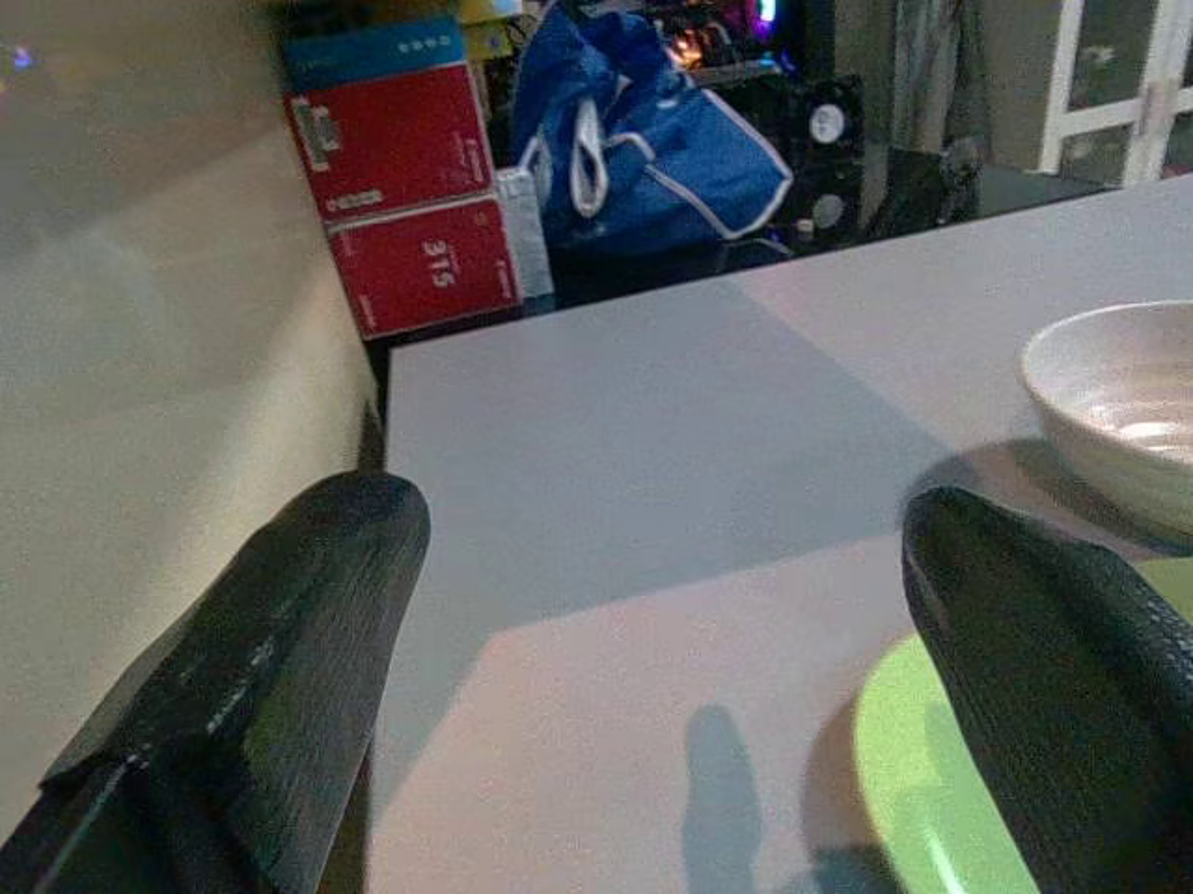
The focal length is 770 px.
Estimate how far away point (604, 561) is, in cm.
35.6
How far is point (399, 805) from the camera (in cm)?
25.8
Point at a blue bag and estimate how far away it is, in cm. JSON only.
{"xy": [644, 162], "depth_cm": 73.9}
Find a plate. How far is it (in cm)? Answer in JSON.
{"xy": [934, 814], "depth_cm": 21.4}
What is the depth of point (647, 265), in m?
0.781
